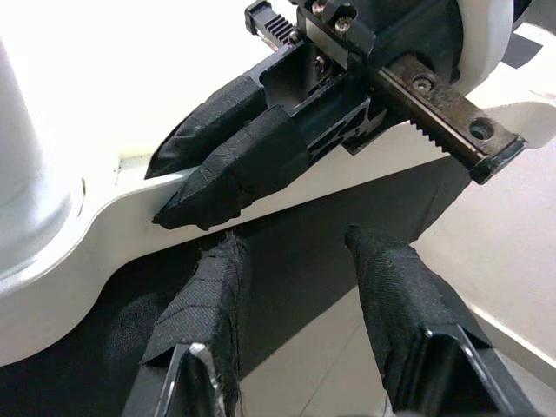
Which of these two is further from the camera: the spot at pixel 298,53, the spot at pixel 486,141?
the spot at pixel 298,53
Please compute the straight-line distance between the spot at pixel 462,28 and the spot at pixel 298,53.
2.1 inches
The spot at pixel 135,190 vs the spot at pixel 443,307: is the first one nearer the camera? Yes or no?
no
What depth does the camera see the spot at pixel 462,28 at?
4.5 inches
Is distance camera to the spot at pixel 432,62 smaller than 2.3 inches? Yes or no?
no
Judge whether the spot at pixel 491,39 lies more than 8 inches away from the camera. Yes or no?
no
